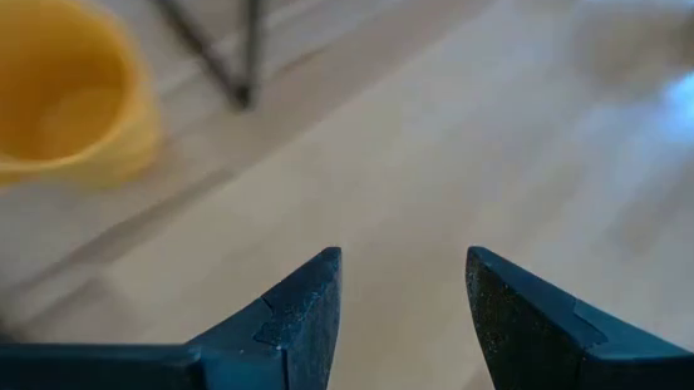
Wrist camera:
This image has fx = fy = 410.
* **depth to the point at (690, 29):** 44.2cm
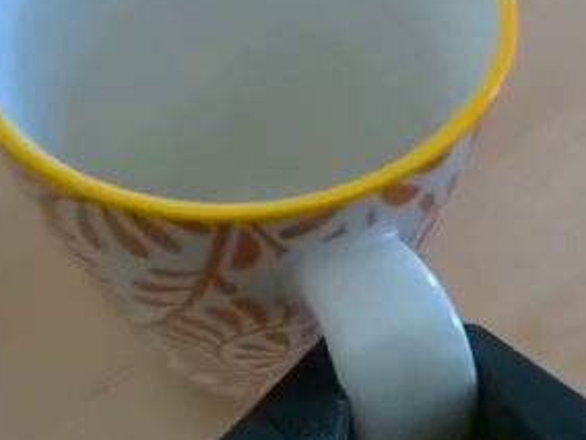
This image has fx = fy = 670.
* **depth to the point at (50, 178):** 8.7cm
